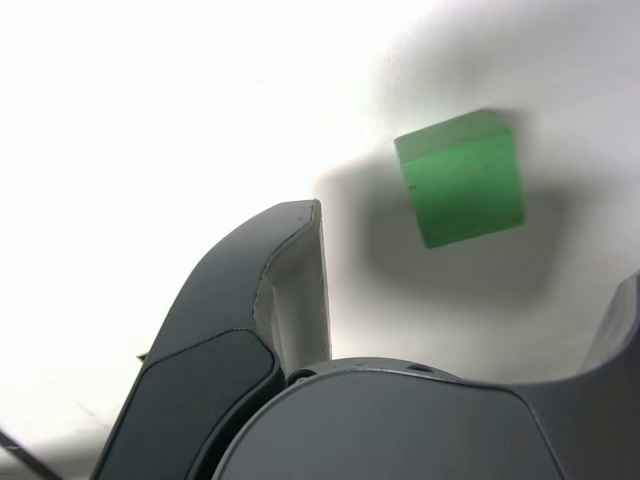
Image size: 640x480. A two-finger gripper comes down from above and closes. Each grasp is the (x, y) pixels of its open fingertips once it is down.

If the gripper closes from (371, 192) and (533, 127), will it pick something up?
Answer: Yes

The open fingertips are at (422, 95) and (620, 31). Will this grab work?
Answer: No

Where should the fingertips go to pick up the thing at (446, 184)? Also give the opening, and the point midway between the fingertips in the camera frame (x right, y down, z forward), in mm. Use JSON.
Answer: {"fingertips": [[381, 190], [523, 147]], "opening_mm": 63, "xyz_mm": [60, -32, 175]}

